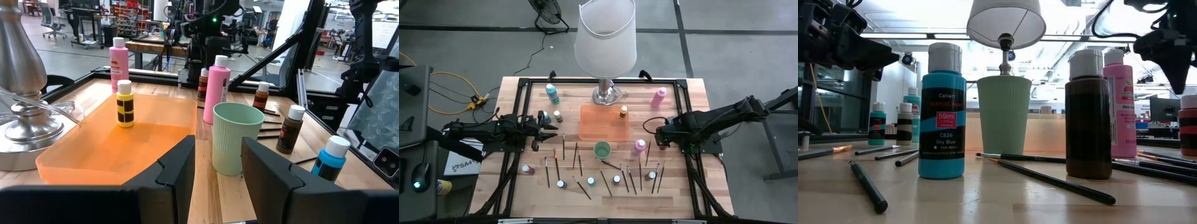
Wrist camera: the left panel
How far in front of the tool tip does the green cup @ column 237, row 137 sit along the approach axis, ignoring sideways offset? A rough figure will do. Roughly 0.19 meters
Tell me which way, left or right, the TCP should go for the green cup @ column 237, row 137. Right
